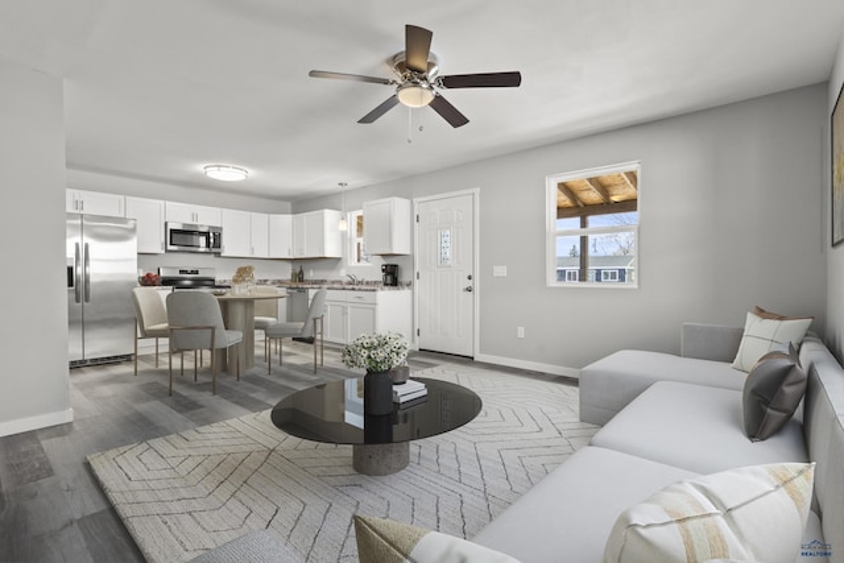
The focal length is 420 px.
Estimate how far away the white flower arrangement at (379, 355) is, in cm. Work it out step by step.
Edge pixels: (341, 354), (408, 350)
Actual span ≈ 33.3 cm
Span in the image = sqrt((408 - 341)^2 + (354 - 350)^2) = 67 px
Depth = focal length * actual span / span in the image = 420 * 33.3 / 67 = 208.7 cm
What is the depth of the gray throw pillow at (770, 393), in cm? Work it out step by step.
Edge pixels: (797, 351), (746, 436)
Actual span ≈ 37.4 cm
Span in the image = sqrt((797 - 746)^2 + (436 - 351)^2) = 99 px
Depth = focal length * actual span / span in the image = 420 * 37.4 / 99 = 158.7 cm
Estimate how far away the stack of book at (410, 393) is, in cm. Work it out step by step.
Edge pixels: (393, 397), (425, 385)
Actual span ≈ 19.2 cm
Span in the image = sqrt((425 - 393)^2 + (397 - 385)^2) = 34 px
Depth = focal length * actual span / span in the image = 420 * 19.2 / 34 = 237.2 cm
